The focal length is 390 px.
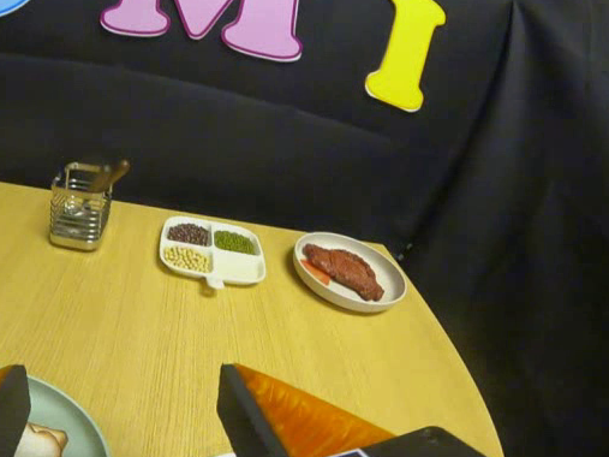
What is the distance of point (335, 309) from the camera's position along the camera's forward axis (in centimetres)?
58.4

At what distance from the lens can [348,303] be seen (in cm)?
58.6

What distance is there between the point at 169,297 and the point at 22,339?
0.194 meters

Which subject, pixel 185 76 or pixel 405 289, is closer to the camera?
pixel 185 76

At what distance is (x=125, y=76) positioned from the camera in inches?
22.05

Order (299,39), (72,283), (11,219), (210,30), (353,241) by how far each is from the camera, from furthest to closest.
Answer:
(353,241)
(299,39)
(210,30)
(11,219)
(72,283)

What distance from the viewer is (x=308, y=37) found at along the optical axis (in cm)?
63.7

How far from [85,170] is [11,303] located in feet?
0.821

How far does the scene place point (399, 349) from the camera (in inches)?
21.90

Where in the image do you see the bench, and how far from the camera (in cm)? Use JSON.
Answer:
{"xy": [97, 338], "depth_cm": 35.9}

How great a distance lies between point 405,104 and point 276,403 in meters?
0.785

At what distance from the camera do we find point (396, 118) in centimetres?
79.1

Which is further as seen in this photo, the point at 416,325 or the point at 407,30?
the point at 407,30

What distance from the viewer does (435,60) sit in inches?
29.68

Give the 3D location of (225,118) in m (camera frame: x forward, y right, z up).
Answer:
(0.663, -0.130, 0.222)

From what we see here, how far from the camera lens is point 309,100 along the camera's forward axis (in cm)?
70.1

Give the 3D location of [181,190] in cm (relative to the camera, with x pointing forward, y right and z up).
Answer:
(70.8, -22.7, 8.2)

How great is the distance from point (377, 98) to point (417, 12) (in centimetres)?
24.0
